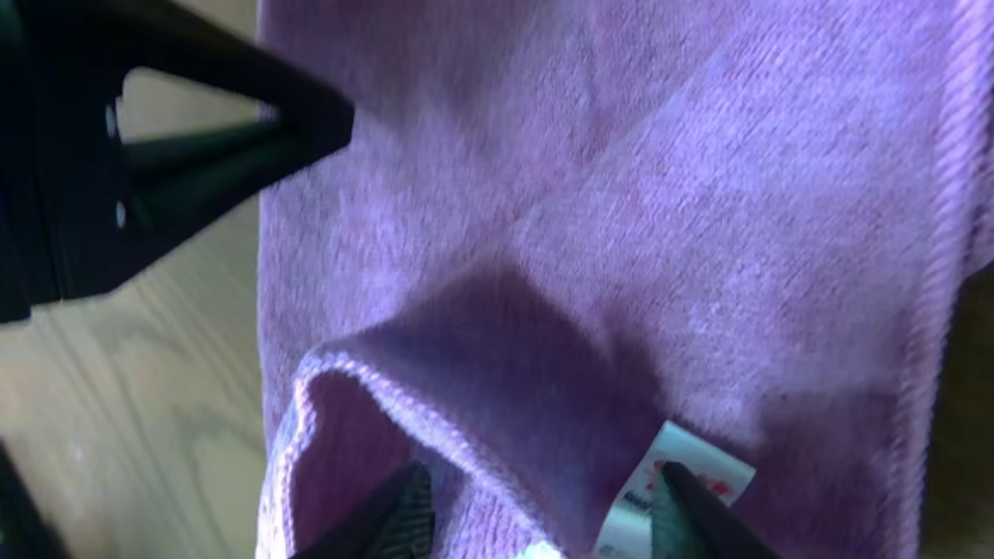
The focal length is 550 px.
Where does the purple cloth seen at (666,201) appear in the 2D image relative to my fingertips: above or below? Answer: Above
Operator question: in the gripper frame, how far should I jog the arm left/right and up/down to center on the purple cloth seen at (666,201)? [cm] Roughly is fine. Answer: Right: 2 cm; up: 5 cm
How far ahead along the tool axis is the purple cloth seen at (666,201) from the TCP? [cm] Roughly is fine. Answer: 3 cm
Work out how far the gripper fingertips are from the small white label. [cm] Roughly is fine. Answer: 4 cm
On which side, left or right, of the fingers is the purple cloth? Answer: Right
